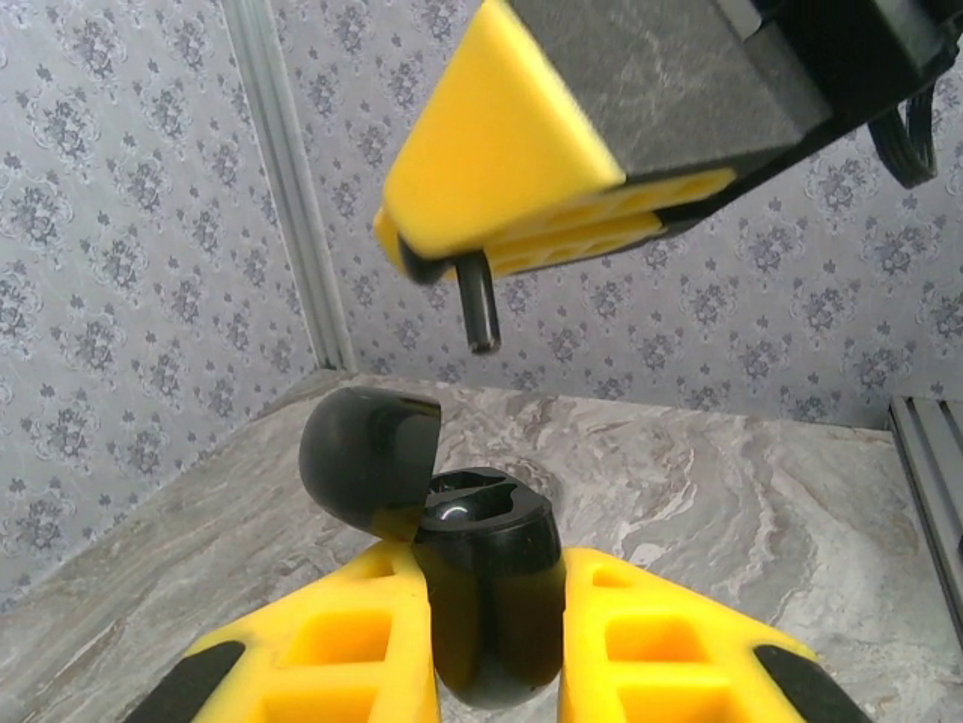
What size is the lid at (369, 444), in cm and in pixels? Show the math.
Real span ≈ 1.9 cm
Edge pixels: (353, 526), (381, 389)
Span in the image = sqrt((381 - 353)^2 + (526 - 389)^2) = 140 px
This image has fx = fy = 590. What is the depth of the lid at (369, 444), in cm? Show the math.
Distance = focal length * real span / span in the image = 590 * 1.9 / 140 = 8.0 cm
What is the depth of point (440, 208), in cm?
10.1
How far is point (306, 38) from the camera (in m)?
0.704
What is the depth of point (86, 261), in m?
0.569
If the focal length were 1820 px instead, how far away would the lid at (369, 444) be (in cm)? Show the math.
Distance = focal length * real span / span in the image = 1820 * 1.9 / 140 = 24.7 cm
